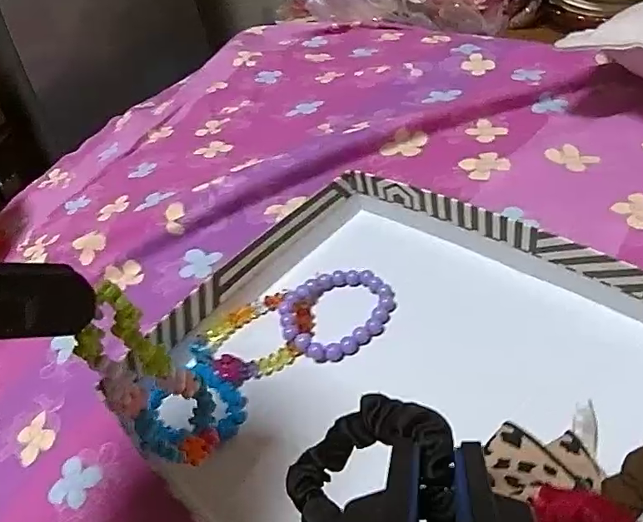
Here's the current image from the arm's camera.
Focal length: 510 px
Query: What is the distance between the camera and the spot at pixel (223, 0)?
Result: Around 164.8 centimetres
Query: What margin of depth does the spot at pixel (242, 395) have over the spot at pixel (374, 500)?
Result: Around 19.1 centimetres
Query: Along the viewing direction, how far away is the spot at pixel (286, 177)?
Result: Around 43.3 centimetres
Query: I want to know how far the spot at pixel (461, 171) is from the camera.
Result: Around 39.7 centimetres
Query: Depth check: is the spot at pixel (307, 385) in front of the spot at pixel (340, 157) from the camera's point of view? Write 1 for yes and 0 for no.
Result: 1
